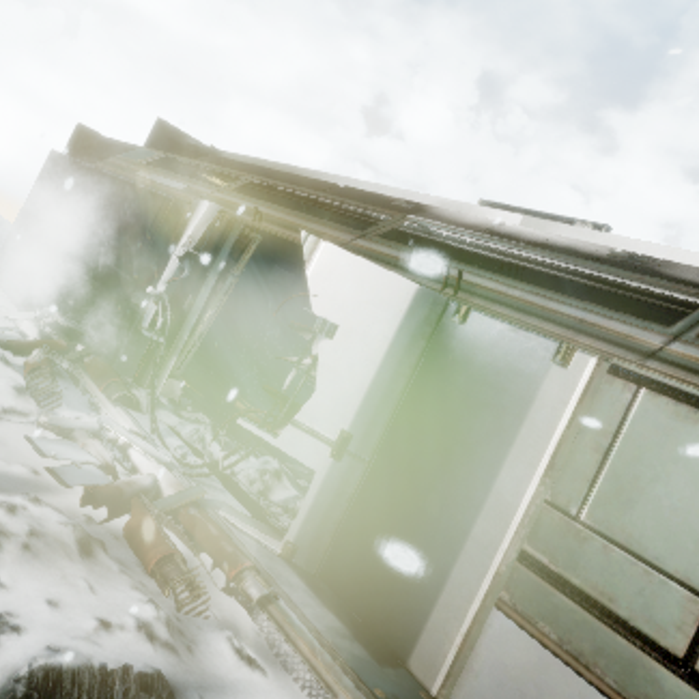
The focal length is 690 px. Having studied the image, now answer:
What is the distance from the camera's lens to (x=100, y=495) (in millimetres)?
5511

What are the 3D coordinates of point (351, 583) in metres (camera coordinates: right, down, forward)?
(-0.05, 1.91, 6.18)

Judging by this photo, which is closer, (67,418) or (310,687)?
(310,687)

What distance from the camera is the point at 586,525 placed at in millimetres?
4948

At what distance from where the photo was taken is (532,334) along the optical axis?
5.75 metres

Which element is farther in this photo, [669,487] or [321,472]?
[321,472]

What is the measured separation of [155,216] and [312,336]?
210 inches

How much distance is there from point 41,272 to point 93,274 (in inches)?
97.3

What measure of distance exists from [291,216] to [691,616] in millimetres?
6238

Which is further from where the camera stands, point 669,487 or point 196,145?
point 196,145

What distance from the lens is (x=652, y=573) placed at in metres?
4.63

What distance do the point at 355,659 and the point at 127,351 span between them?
17.8 feet

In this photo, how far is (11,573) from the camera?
3864 mm

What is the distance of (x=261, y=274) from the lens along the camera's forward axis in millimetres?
20332

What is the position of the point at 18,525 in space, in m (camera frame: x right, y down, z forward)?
(-2.05, 1.07, 4.15)

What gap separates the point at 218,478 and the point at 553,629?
12.3 ft

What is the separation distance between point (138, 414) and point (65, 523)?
12.4 ft

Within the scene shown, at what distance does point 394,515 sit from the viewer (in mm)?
6099

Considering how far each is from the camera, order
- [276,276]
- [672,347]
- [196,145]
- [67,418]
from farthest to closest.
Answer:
1. [276,276]
2. [196,145]
3. [67,418]
4. [672,347]

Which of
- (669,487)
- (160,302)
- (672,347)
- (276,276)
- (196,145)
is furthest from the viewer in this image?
(276,276)

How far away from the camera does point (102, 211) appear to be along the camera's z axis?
39.1 feet

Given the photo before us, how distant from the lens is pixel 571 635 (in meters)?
4.83

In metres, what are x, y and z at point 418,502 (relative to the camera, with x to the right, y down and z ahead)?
(0.50, 1.19, 5.99)
